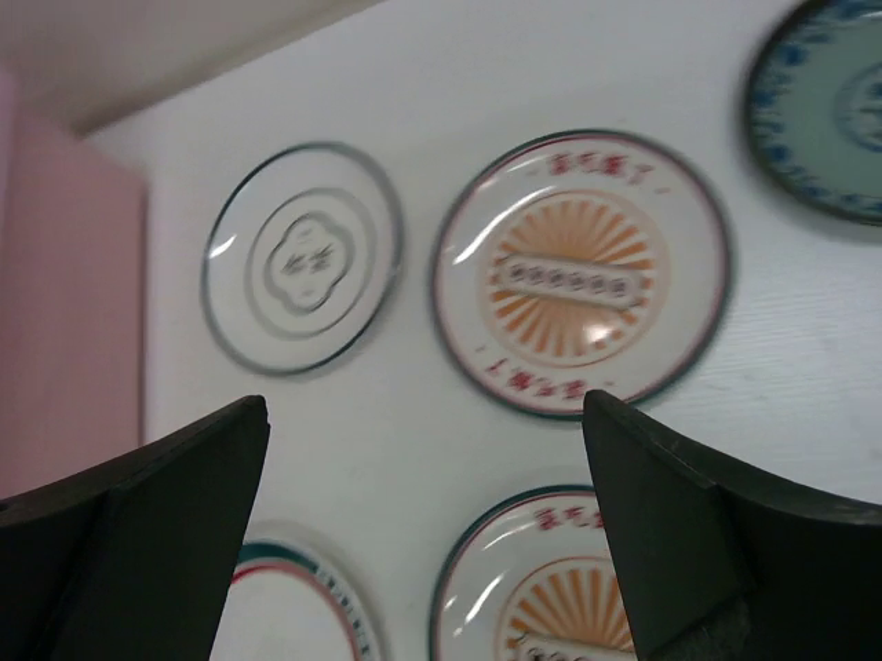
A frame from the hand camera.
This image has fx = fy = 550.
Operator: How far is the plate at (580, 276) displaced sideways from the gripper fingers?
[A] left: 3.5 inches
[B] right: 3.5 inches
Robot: B
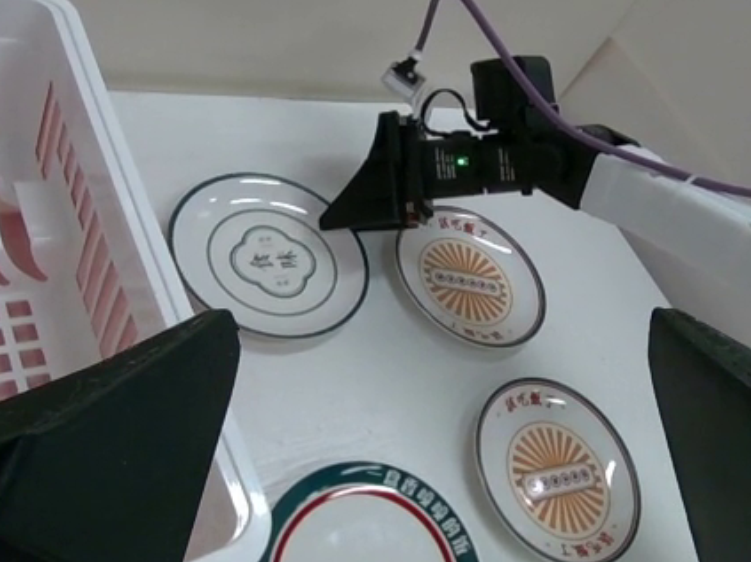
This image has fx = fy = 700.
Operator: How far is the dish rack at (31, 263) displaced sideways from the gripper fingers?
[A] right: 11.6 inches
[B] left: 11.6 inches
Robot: B
